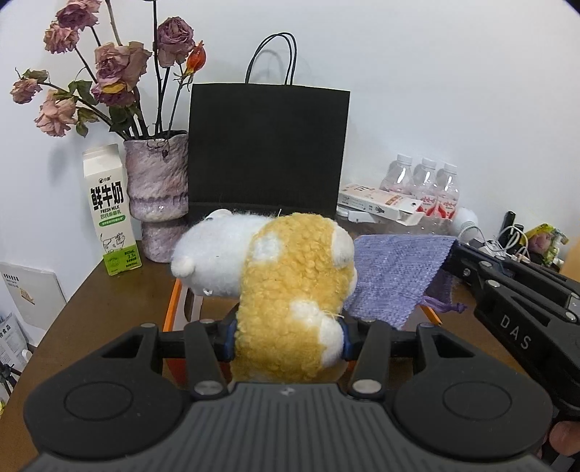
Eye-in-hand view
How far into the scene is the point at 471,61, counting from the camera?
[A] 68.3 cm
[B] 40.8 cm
B

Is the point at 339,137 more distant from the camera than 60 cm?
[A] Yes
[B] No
B

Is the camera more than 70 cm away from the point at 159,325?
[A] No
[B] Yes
A

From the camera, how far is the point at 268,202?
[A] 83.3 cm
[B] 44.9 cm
B

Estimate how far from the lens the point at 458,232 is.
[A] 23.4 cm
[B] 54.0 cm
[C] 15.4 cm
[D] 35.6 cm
B

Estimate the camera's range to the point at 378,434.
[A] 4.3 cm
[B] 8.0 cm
A

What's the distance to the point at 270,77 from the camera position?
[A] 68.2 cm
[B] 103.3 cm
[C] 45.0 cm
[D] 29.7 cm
C

